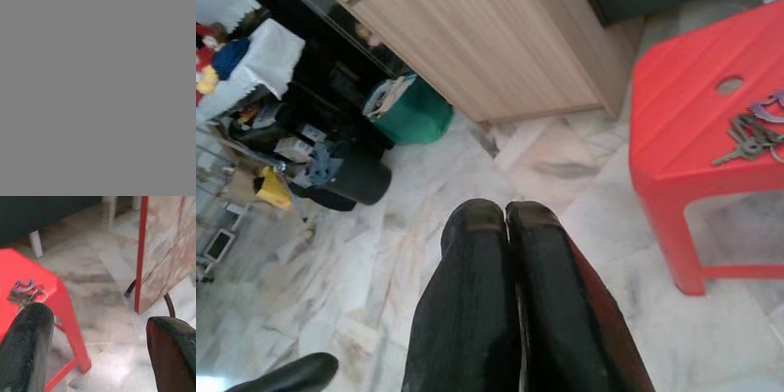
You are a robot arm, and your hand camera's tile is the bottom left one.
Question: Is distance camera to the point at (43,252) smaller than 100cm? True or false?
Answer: false

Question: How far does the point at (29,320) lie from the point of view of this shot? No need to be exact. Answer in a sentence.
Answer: The point at (29,320) lies at roughly 8cm from the camera.

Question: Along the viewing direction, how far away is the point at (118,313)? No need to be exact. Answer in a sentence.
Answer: The point at (118,313) lies at roughly 114cm from the camera.

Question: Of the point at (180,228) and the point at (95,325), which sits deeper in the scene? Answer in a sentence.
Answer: As for the point at (180,228) and the point at (95,325), the farther away is the point at (95,325).

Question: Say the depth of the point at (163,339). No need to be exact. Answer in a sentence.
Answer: In this image, the depth of the point at (163,339) is roughly 9cm.

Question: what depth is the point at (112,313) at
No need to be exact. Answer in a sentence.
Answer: From the viewpoint of this photo, the point at (112,313) is 114cm away.

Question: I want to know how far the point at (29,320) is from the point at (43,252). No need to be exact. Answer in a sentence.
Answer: The point at (29,320) and the point at (43,252) sit about 143cm from each other.

